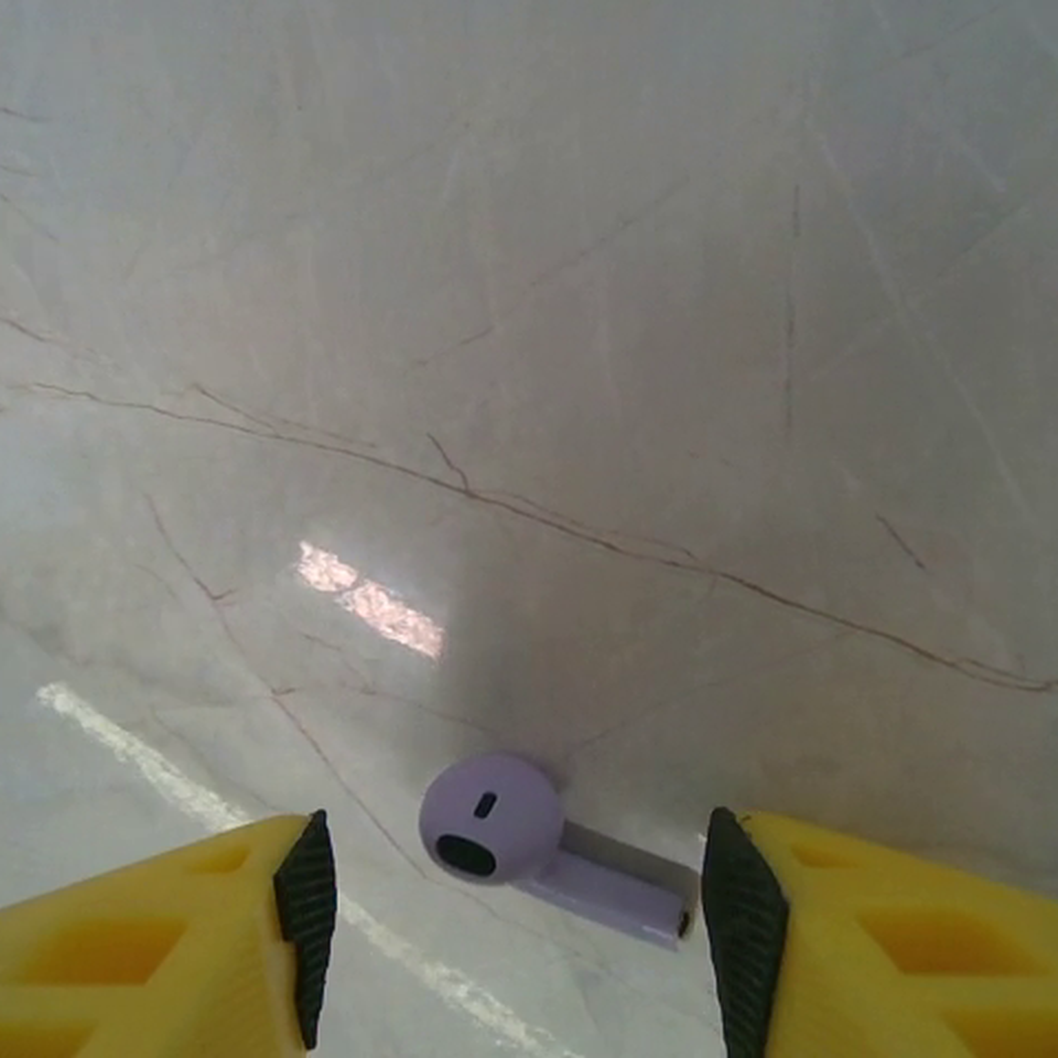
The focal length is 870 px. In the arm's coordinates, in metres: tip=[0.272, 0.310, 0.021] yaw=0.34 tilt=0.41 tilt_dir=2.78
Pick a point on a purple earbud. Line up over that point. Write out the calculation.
Purple earbud: at (519, 845)
Spot straight below the gripper: (517, 858)
Offset right in the image ≈ 0.001 m
Offset up in the image ≈ 0.002 m
Image right, in the arm's axes = (cos(yaw), sin(yaw)) = (cos(0.34), sin(0.34)) = (0.943, 0.333)
Image up, in the arm's axes = (-sin(yaw), cos(yaw)) = (-0.333, 0.943)
Move = offset right · image right + offset up · image up = 0.001 · (0.943, 0.333) + 0.002 · (-0.333, 0.943) = (0.000, 0.002) m
Goal = tip + move = (0.272, 0.310) + (0.000, 0.002) = (0.272, 0.312) m
Length of the move = √(0.000² + 0.002²) = 0.002 m
Lined up already (within 0.02 m)? 0.002 < 0.02, so yes
